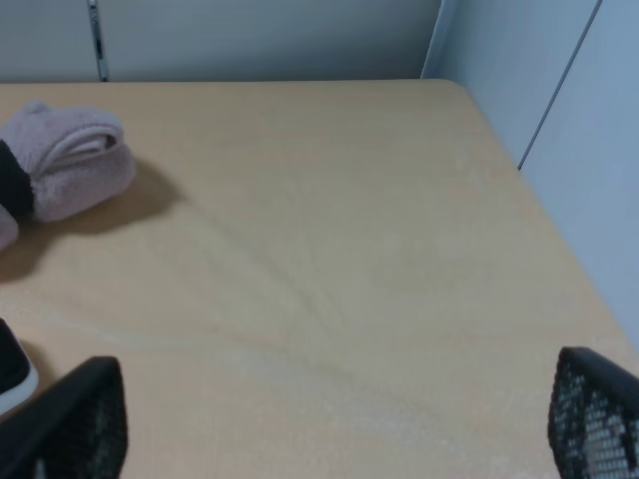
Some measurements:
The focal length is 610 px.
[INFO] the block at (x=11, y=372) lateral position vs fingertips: Left 186 mm
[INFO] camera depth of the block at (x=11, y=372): 377 mm
